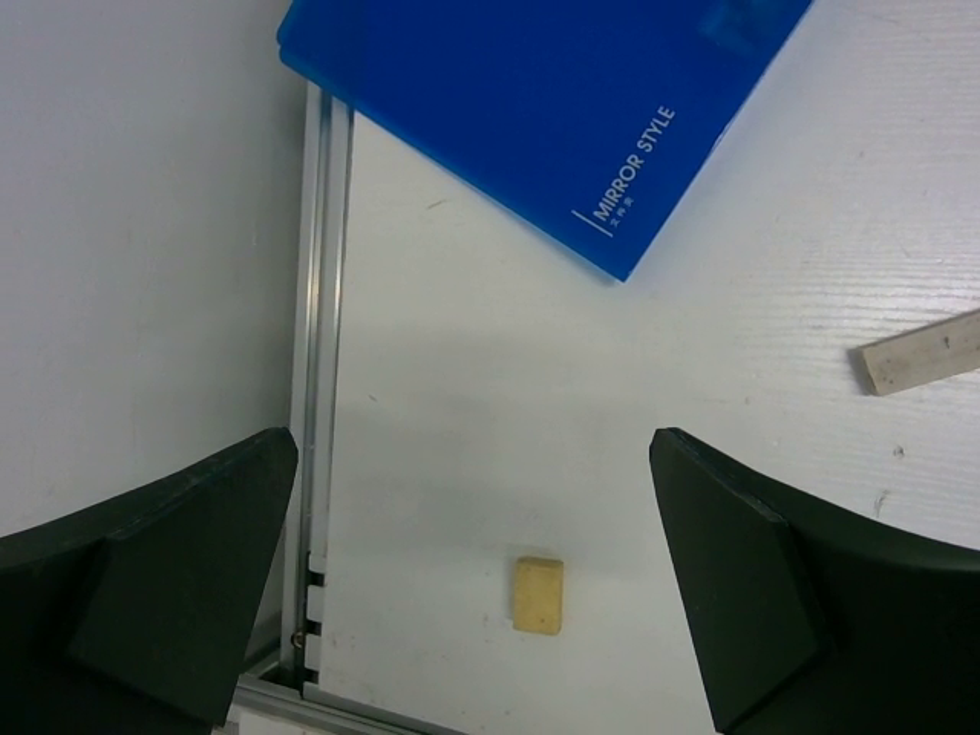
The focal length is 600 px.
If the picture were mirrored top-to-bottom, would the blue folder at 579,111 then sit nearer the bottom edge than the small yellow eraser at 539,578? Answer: yes
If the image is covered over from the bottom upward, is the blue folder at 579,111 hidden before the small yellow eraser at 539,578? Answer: no
